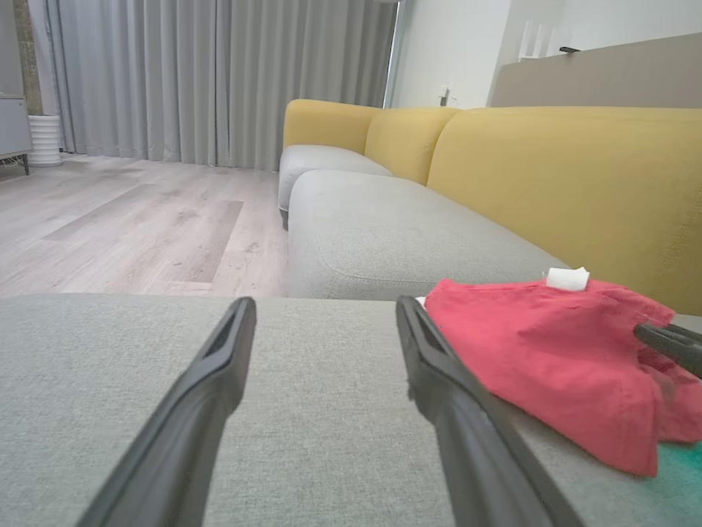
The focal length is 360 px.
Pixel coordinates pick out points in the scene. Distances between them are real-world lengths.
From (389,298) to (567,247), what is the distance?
1.639 ft

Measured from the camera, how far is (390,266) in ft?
2.048

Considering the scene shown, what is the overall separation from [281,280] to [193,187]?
5.015ft

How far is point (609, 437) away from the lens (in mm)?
225

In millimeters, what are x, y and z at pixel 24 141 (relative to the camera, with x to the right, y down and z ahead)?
(-2043, -772, 2057)

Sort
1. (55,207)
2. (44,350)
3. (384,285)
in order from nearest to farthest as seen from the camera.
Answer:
(44,350) → (384,285) → (55,207)

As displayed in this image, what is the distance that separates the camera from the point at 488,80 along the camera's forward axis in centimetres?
178.0

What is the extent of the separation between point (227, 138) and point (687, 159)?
129.13 inches

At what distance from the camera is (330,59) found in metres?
3.217

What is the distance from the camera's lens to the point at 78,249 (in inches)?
49.53

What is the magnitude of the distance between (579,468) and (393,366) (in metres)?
0.138

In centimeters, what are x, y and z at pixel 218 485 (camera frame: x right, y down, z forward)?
(-7.0, 11.8, 17.7)

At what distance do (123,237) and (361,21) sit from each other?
2828 millimetres

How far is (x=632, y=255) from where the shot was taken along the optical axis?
70.5cm

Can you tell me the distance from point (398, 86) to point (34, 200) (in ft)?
8.843

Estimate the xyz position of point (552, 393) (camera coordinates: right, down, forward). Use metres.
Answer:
(0.133, 0.086, 0.239)

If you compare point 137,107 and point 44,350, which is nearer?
point 44,350

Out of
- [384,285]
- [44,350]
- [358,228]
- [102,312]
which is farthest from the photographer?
[358,228]

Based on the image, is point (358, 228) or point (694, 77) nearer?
point (358, 228)

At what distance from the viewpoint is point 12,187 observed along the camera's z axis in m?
1.834

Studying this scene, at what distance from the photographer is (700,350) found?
201mm

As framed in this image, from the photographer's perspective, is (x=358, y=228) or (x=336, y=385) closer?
(x=336, y=385)

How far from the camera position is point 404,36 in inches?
117.29
